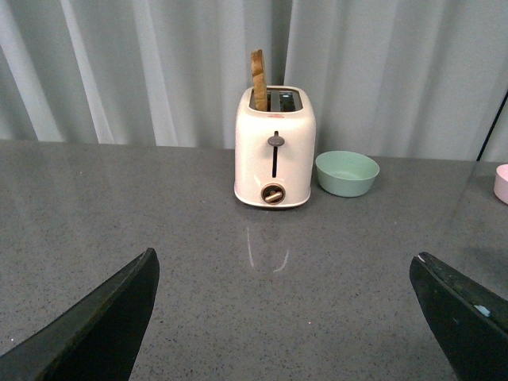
Measured only along the gripper's pointing direction, how far away from the fingertips is the cream toaster at pixel <275, 146>, in cm? Digits only.
=> 36.7
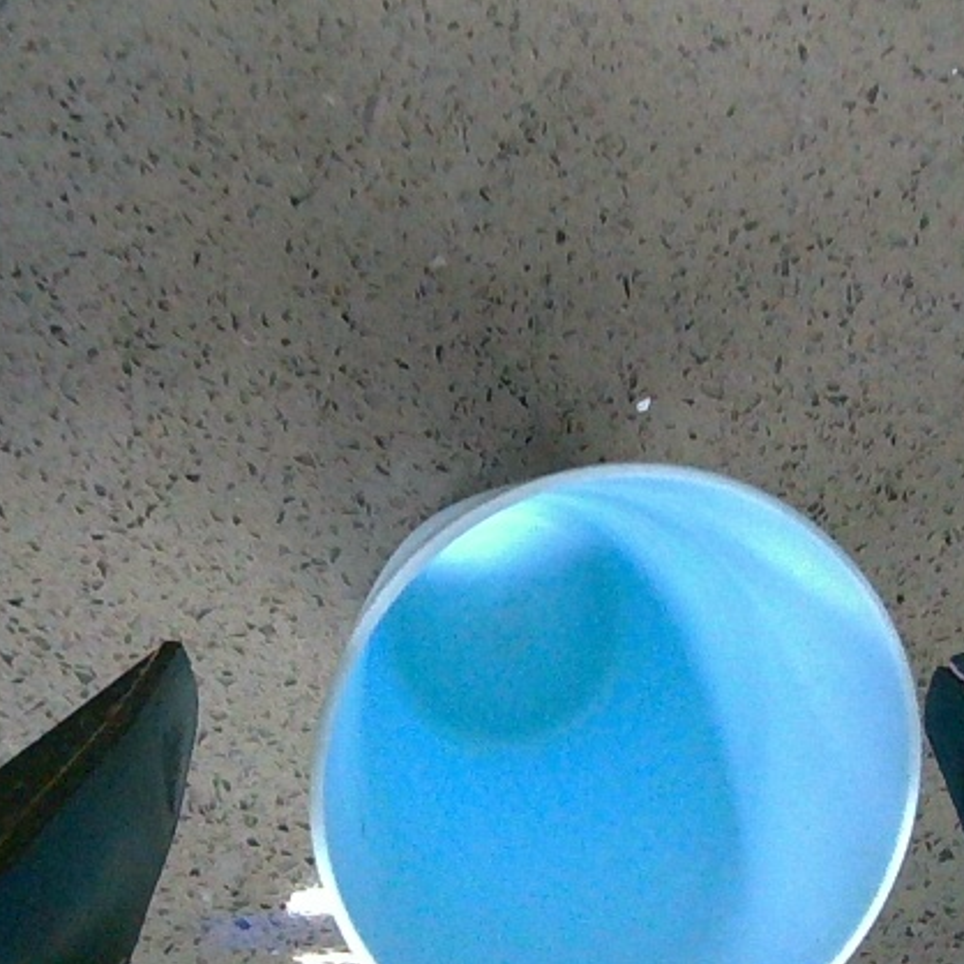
Measured only along the gripper's pointing direction, how far away from the fingertips is the cup at pixel <623, 741>, in cm? Digits only.
=> 5.0
